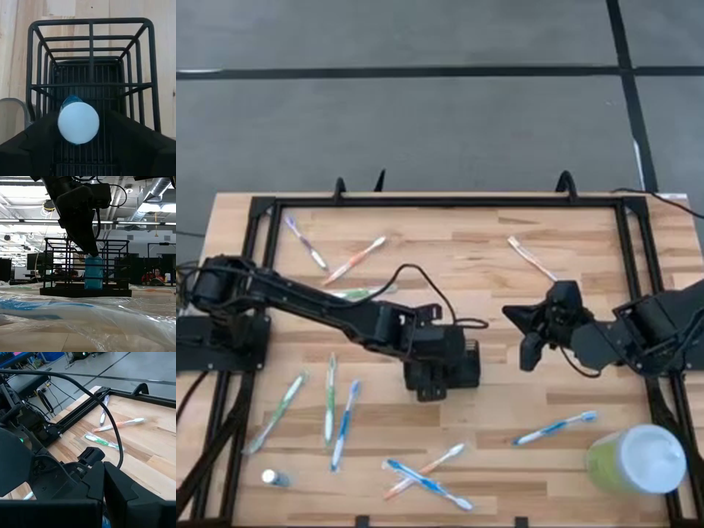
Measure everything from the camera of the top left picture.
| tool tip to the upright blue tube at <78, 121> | 1.1 in |
